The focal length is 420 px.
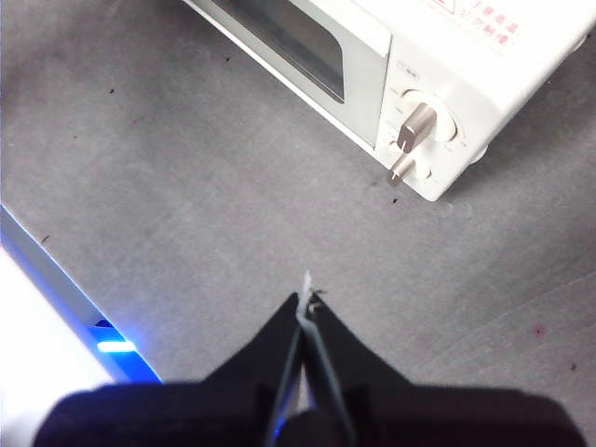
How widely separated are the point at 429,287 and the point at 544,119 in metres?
0.186

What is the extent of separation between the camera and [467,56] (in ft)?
0.610

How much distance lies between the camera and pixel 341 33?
0.759ft

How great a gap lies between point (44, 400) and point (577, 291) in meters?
0.478

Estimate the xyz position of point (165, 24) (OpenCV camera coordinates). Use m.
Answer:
(-0.145, -0.205, 0.438)

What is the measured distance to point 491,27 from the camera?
0.612ft

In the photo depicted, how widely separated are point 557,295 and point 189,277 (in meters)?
0.321

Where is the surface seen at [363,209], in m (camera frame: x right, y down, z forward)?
(0.054, -0.011, 0.386)

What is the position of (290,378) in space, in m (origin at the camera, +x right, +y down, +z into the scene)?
(-0.003, 0.034, 0.092)

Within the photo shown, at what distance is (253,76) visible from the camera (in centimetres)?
41.8

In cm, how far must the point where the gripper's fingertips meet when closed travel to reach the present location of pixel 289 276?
24.8

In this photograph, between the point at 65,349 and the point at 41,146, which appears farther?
the point at 41,146

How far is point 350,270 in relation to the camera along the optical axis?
14.82 inches

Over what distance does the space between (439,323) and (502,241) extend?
91mm

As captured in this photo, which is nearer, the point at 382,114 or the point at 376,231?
the point at 382,114

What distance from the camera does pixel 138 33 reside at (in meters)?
0.439

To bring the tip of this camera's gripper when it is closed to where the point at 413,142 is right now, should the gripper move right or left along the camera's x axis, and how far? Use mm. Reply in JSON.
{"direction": "right", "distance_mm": 59}

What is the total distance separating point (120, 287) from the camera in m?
0.392

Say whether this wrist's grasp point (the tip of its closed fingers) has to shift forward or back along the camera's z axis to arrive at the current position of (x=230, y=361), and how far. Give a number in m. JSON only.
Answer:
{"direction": "back", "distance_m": 0.046}

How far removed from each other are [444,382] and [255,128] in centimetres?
28.4

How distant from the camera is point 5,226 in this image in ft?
1.360

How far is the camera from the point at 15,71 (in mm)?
445

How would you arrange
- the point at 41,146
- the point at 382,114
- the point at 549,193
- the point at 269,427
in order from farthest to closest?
the point at 41,146
the point at 549,193
the point at 382,114
the point at 269,427

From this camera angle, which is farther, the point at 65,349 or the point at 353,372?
the point at 65,349

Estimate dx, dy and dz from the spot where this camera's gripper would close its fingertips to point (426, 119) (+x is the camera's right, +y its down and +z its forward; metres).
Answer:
(0.064, -0.080, 0.089)

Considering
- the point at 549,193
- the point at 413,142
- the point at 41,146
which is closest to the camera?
the point at 413,142

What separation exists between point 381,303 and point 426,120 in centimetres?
19.2
